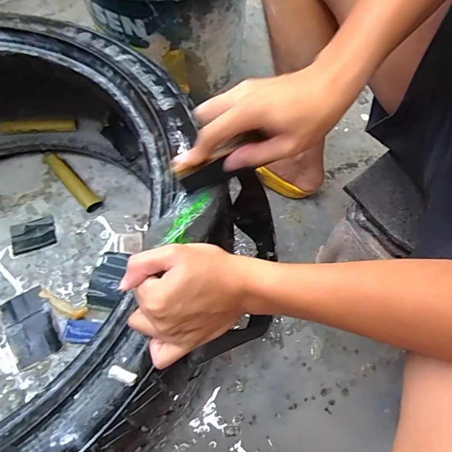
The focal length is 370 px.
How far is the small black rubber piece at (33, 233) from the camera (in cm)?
64.3
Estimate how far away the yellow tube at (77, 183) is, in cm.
68.1
